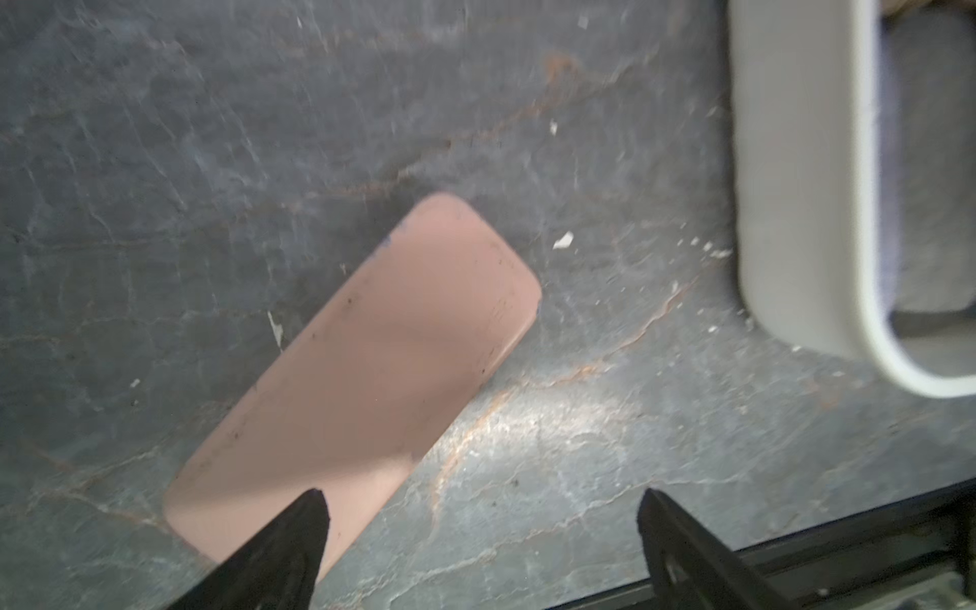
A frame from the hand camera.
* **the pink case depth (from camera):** 130 millimeters
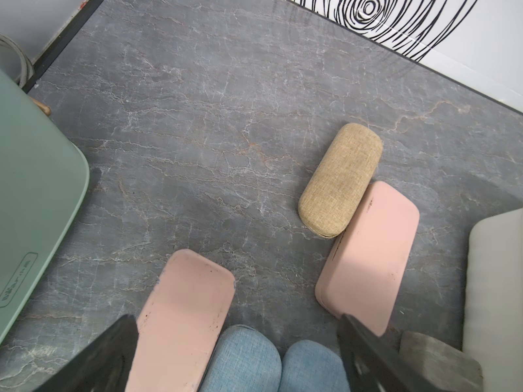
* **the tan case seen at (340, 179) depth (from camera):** 257 millimeters
